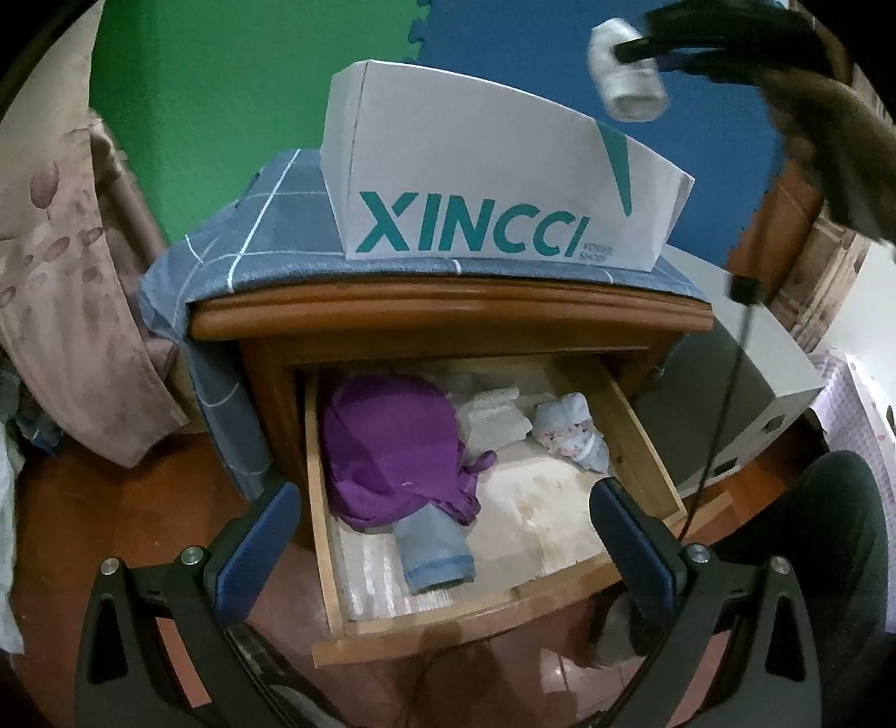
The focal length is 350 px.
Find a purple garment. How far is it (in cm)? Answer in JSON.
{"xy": [393, 448], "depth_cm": 28.6}
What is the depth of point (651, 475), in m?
0.341
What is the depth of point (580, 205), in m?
0.205
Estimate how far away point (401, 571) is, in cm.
27.9
